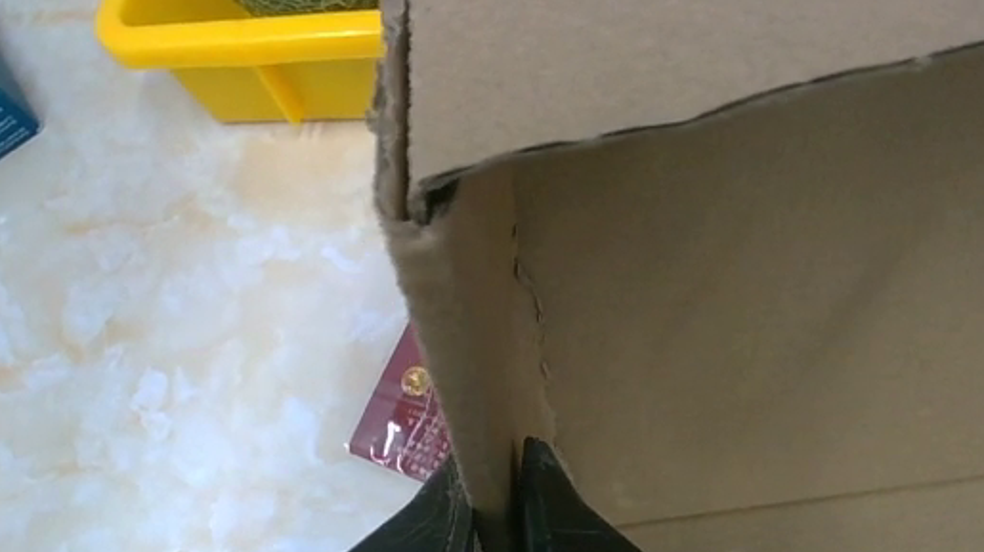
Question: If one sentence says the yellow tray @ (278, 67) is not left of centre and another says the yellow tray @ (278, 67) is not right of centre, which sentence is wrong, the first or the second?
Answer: the first

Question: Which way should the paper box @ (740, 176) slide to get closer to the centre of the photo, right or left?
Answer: left

